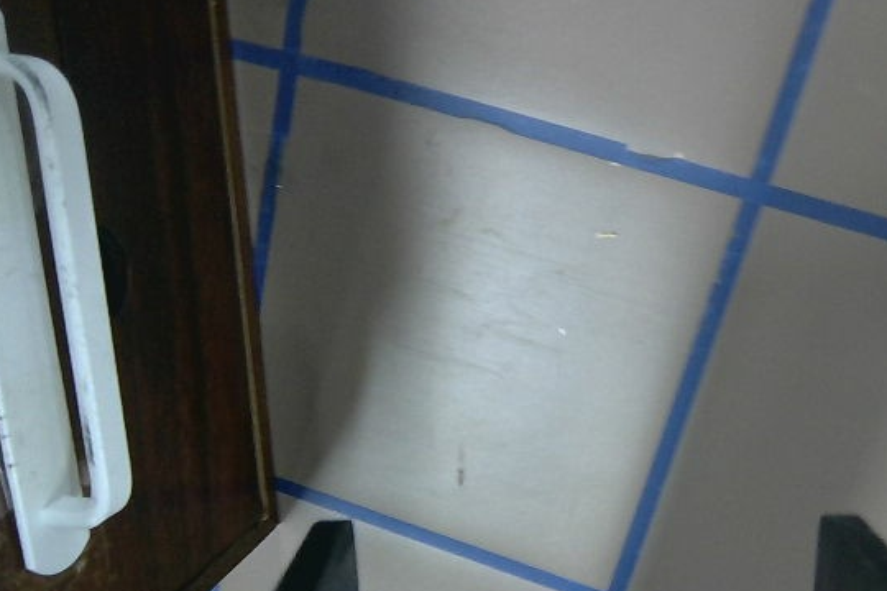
**Question:** Would the gripper have to move left or right to meet the handle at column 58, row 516?
A: left
B: right
**Answer:** A

**Question:** Along the approach direction, how far must the gripper still advance to reach the handle?
A: 10.5cm
B: 5.7cm
**Answer:** A

